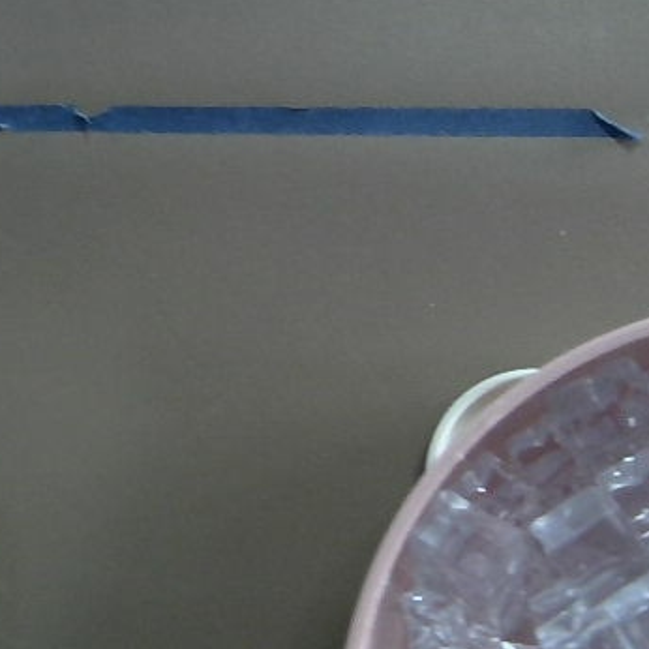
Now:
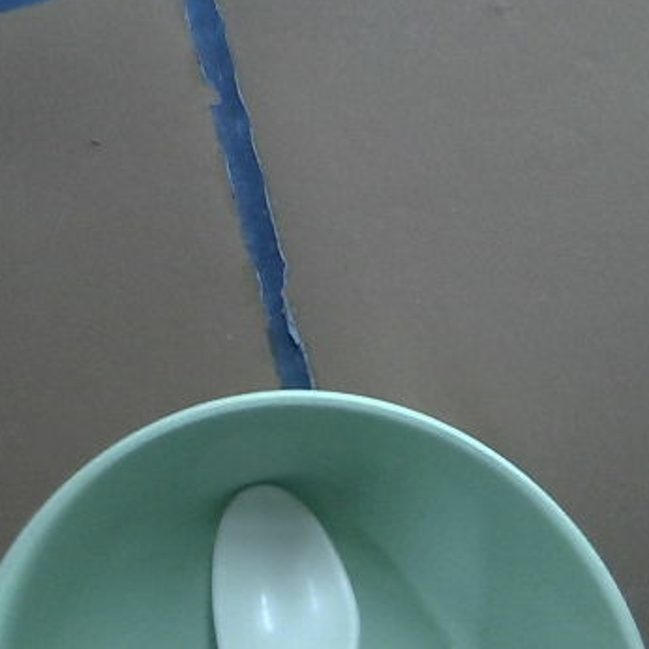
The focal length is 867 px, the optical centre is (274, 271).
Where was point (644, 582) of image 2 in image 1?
out of view
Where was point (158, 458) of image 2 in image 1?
out of view
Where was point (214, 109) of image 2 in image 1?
out of view
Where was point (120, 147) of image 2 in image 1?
out of view
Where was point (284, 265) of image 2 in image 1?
out of view
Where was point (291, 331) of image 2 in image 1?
out of view
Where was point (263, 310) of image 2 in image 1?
out of view
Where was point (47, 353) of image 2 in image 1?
out of view
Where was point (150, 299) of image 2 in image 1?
out of view
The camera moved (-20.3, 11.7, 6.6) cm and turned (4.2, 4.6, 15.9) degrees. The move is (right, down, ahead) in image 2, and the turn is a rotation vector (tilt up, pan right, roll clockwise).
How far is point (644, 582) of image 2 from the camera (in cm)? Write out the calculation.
Same point in image 1: out of view, so can't triangulate
Depth ≈ 21.8 cm
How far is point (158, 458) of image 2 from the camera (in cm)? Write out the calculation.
Same point in image 1: out of view, so can't triangulate
Depth ≈ 18.0 cm
